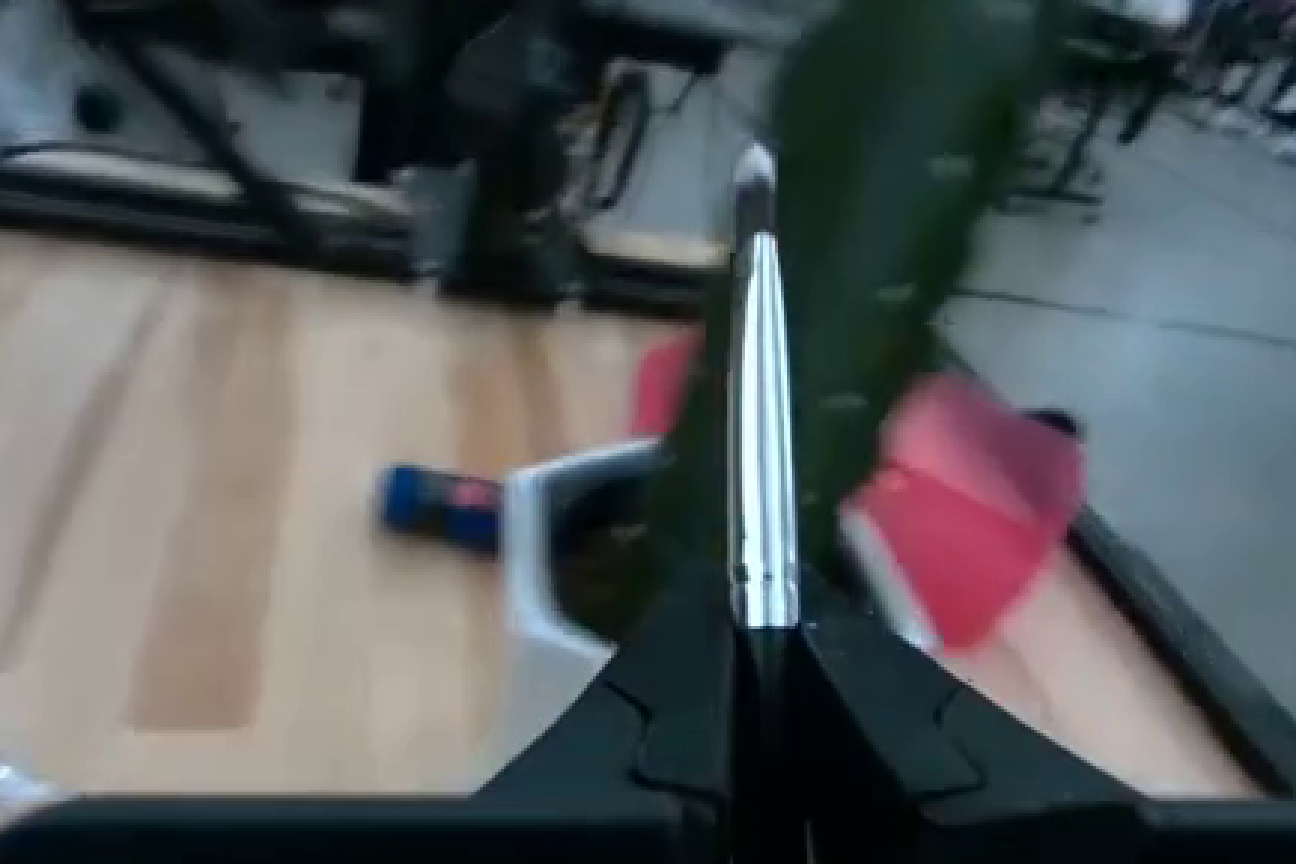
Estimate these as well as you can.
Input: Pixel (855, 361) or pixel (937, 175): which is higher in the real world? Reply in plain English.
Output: It's pixel (937, 175).
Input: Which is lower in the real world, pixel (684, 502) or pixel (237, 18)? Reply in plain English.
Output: Pixel (684, 502) is lower.
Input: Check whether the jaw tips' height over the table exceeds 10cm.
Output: Yes.
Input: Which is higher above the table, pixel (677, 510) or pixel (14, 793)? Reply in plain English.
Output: It's pixel (677, 510).
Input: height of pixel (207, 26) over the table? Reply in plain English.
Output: Its height is 22.5cm.
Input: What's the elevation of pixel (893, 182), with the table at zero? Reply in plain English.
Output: It's 27.7cm up.
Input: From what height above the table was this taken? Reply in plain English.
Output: It's 33.6cm up.
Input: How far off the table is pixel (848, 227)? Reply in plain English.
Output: It's 26.3cm up.
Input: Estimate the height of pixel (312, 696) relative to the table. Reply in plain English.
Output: Its height is 0.0cm.
